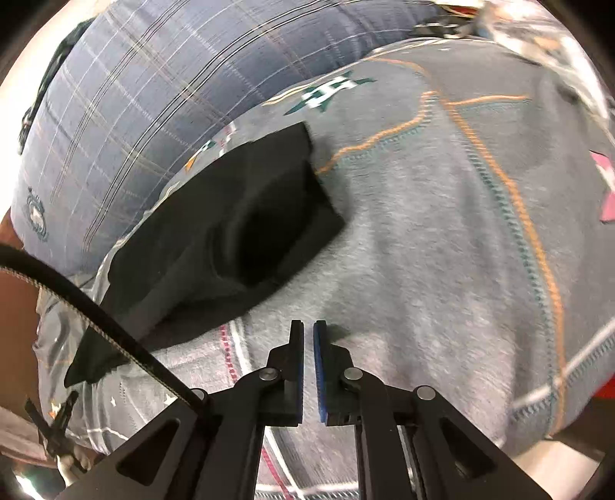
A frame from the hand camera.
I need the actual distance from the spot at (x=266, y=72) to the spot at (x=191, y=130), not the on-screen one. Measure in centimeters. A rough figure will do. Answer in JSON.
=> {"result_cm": 15}
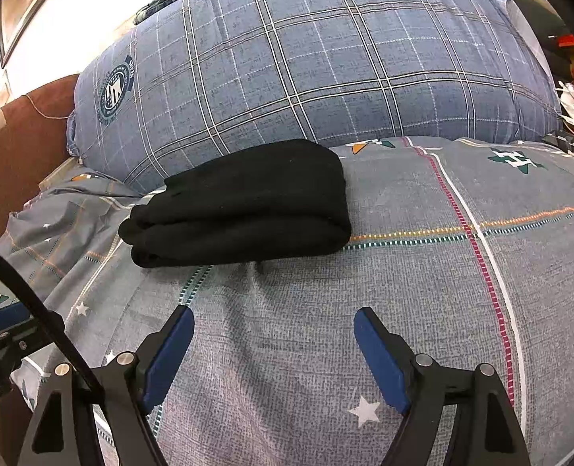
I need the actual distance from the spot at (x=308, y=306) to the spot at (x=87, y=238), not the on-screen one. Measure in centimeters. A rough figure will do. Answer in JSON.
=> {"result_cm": 48}
